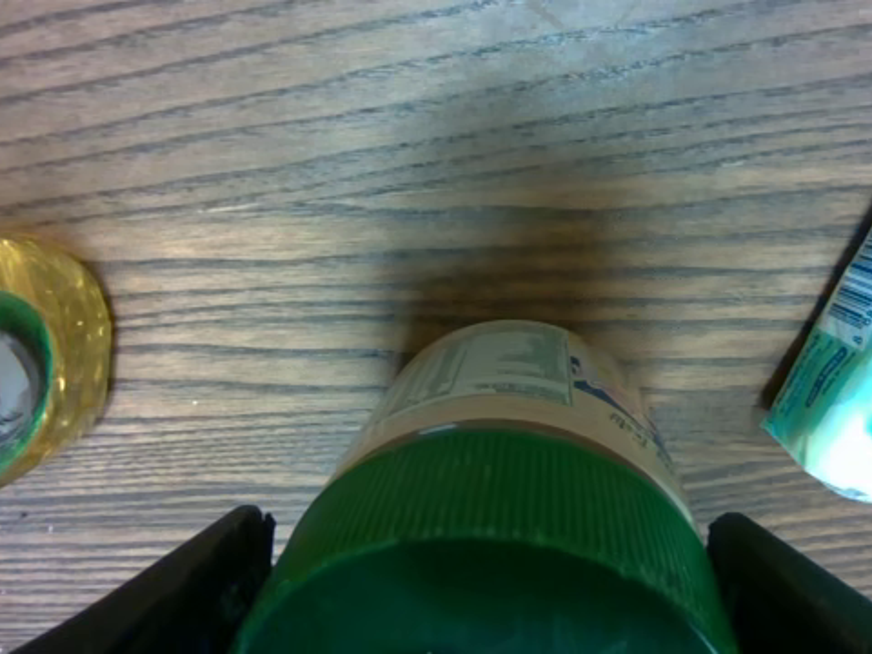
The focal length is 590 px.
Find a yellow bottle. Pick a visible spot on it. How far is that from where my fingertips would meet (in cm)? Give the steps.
Where the fingertips would meet: at (503, 540), depth: about 9.5 cm
Yellow bottle: at (20, 318), depth: about 12.2 cm
Ahead = object depth - fingertip depth = 12.2 - 9.5 = 2.7 cm
Right of the fingertips: about -10.2 cm
Down from the fingertips: about -3.6 cm
Straight-line distance = sqrt(ahead^2 + right^2 + down^2) = sqrt(2.7^2 + (-10.2)^2 + (-3.6)^2) = 11.1 cm
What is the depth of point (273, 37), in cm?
12.7
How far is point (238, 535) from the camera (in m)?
0.084
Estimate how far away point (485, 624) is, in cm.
6.2
